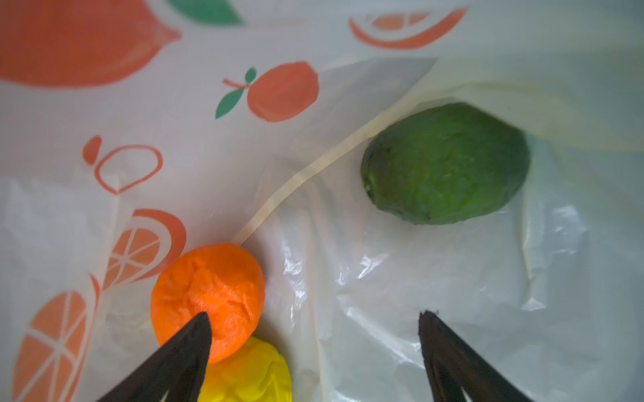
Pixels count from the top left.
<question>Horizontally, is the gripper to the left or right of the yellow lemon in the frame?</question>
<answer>right</answer>
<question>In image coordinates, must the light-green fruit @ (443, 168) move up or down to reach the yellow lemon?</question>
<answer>down</answer>
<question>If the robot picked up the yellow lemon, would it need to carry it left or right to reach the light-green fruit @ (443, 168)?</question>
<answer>right</answer>
